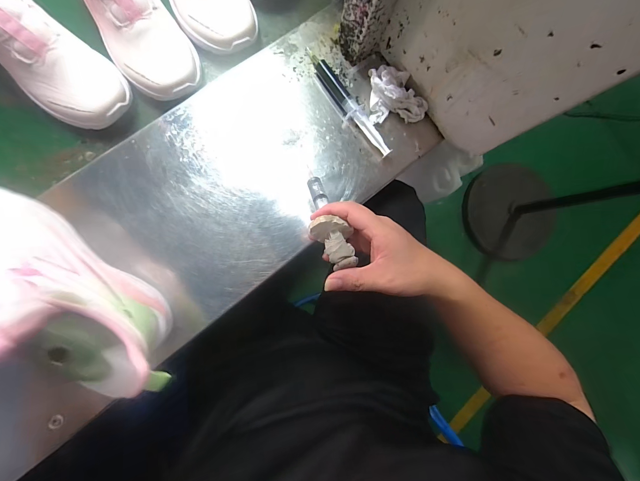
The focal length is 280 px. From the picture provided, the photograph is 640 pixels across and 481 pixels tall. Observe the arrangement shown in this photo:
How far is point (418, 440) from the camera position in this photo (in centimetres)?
25.3

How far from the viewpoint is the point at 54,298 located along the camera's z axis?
0.682 feet

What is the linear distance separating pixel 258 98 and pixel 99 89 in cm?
18.0

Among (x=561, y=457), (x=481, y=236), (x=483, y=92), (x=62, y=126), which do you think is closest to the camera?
(x=561, y=457)

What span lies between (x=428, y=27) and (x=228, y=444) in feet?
1.552

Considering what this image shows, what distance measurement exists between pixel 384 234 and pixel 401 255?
0.025 meters

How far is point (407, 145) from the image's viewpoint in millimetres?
371

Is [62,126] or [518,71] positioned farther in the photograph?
[62,126]

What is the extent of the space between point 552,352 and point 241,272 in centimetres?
34.7

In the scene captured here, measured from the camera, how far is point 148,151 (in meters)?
0.330

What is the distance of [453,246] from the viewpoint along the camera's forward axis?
3.580 feet

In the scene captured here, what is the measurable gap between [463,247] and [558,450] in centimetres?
93.5

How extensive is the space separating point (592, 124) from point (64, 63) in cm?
146.6

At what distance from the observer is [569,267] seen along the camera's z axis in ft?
3.651

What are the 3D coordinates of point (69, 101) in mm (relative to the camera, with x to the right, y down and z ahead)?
(-283, -157, 313)

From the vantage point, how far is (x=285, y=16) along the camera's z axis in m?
0.390

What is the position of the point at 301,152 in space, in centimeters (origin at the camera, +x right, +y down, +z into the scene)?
(-2.3, -11.2, 35.4)

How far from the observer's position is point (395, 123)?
0.369 m

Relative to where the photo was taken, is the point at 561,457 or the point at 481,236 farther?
the point at 481,236

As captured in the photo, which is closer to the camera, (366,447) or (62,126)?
(366,447)

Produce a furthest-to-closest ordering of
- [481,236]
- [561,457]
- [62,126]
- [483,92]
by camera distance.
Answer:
[481,236] → [62,126] → [483,92] → [561,457]

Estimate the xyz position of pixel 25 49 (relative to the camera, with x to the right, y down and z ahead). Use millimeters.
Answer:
(-304, -197, 285)

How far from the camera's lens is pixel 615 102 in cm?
91.3
